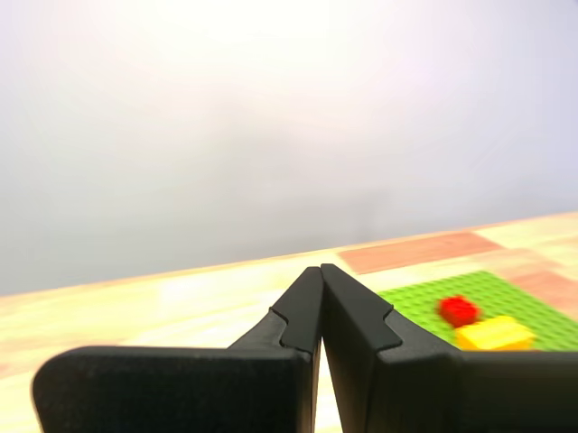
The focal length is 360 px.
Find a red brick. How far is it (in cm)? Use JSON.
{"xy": [459, 310], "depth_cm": 38.8}
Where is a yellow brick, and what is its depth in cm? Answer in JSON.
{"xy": [493, 332], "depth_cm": 35.6}
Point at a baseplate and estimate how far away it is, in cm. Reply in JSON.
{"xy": [500, 294], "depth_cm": 45.3}
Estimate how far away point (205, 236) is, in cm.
105.6
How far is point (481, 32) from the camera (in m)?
1.147
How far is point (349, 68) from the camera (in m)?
1.040
